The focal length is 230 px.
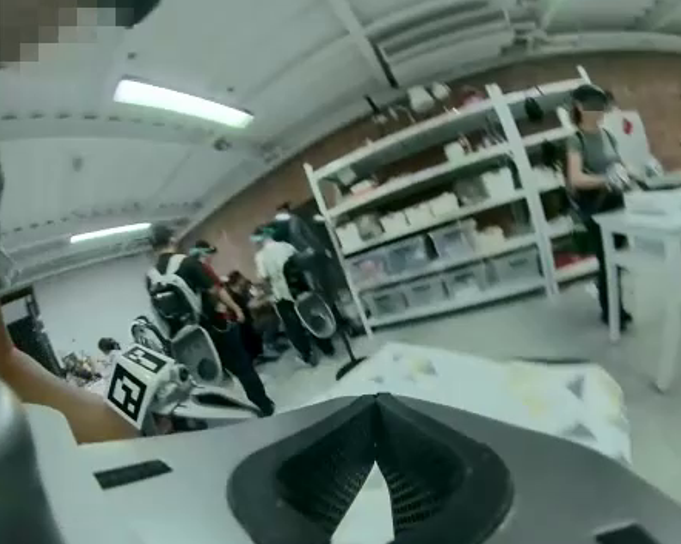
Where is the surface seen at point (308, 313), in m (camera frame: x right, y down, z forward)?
(-0.311, 0.402, 2.260)

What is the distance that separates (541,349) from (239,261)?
13.901 ft

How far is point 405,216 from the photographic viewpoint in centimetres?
212.9

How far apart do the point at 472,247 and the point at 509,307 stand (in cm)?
69.4

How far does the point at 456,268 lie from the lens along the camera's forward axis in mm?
2079

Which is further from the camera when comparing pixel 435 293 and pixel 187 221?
pixel 187 221

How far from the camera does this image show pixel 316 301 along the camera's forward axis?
2.291m

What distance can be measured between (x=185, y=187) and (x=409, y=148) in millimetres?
3388

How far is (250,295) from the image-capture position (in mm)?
3861

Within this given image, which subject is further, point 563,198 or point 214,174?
point 214,174

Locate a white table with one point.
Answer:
(669, 225)

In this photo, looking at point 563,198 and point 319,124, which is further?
point 319,124

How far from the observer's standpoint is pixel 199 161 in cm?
289.8

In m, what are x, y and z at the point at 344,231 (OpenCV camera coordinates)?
(0.036, -0.420, 2.441)

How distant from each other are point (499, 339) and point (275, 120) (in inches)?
136.40

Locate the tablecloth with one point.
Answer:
(498,379)

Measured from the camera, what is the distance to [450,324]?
6.876ft

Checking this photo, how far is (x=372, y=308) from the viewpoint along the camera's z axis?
2.504m

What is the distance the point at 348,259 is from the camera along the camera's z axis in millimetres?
2422
